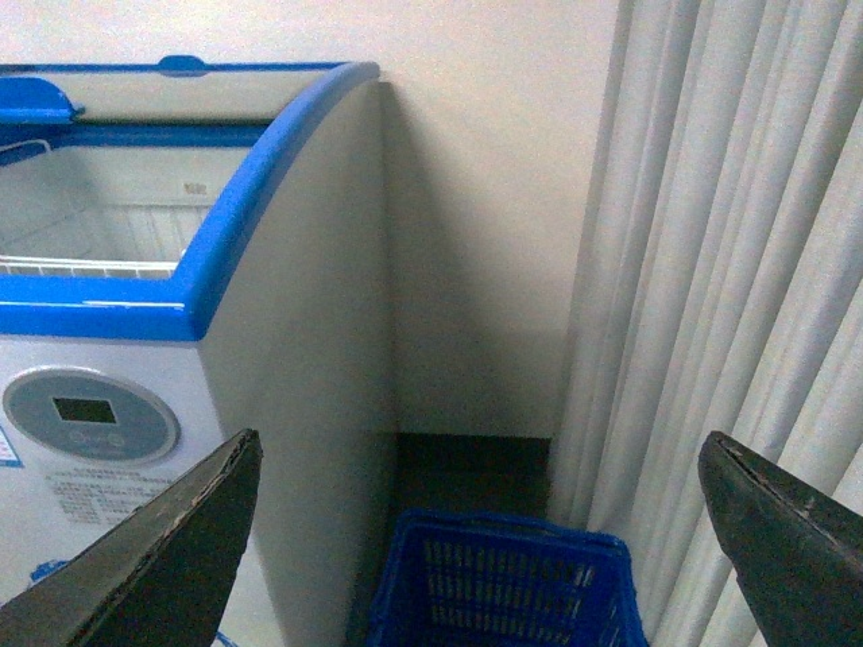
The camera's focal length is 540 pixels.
<question>How far do I need to slide sideways to line up with the label at (95, 495)?
A: 24.6 centimeters to the left B: 24.6 centimeters to the right</question>
<answer>A: 24.6 centimeters to the left</answer>
<question>wrist camera vertical offset from the gripper axis to the label at (95, 495)
A: 21.9 centimeters down B: 21.9 centimeters up</question>
<answer>A: 21.9 centimeters down</answer>
